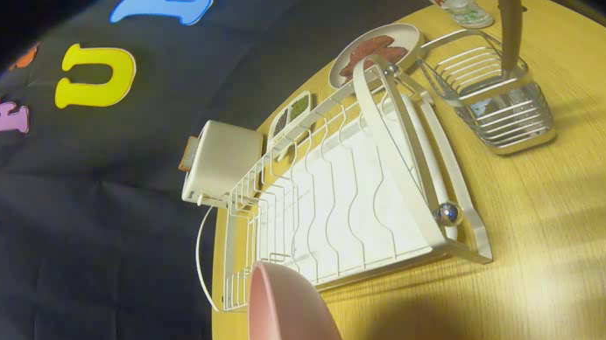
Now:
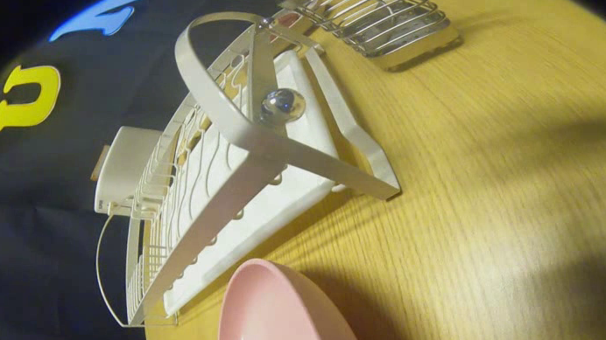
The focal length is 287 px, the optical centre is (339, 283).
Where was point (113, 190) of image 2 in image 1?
[205, 184]
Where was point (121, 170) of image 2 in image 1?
[213, 165]
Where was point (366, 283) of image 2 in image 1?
[461, 313]
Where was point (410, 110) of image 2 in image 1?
[507, 198]
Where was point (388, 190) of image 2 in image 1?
[484, 259]
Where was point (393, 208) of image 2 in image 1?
[486, 269]
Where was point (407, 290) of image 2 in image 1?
[486, 322]
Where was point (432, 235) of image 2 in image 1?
[506, 292]
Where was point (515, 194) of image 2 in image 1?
[558, 278]
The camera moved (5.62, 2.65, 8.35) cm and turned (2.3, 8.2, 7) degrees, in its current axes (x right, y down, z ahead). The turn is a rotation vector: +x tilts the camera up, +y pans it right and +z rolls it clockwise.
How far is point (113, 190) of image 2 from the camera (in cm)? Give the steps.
Match in image 1: (205, 184)
Lens distortion: too large to triangulate
Depth ≈ 38.2 cm
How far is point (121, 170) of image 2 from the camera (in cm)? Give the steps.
Match in image 1: (213, 165)
Lens distortion: too large to triangulate
Depth ≈ 38.7 cm
